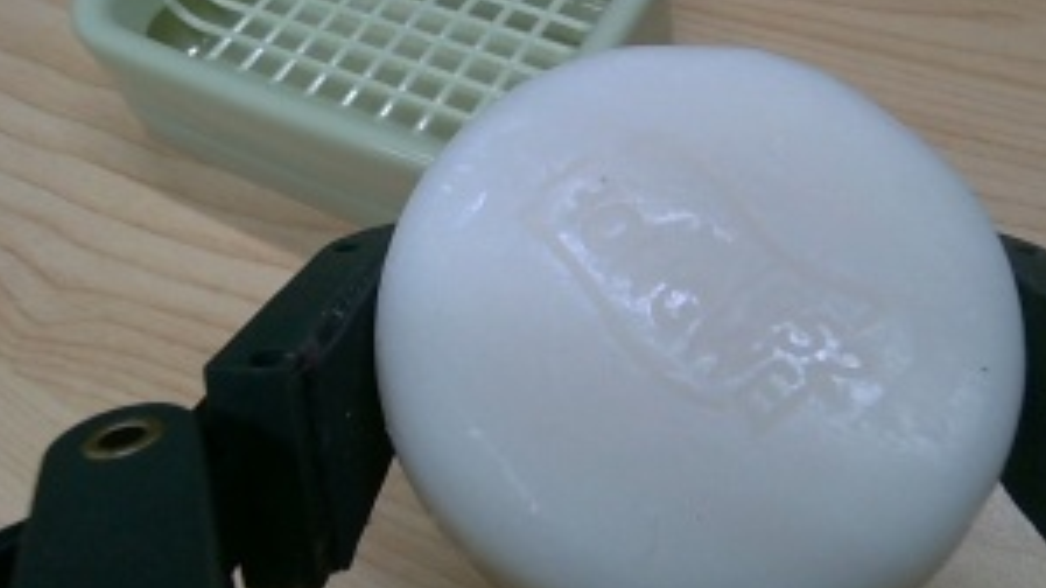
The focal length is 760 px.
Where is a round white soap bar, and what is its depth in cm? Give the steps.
Location: (701, 337)
Endpoints: (379, 353), (1019, 353)
Span in the image = 1019 - 379 = 640 px
Physical span ≈ 6.1 cm
Depth = focal length × physical span / span in the image = 760 × 6.1 / 640 = 7.2 cm
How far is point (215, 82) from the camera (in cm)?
15.3
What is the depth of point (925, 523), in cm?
6.4
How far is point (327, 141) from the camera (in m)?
0.15
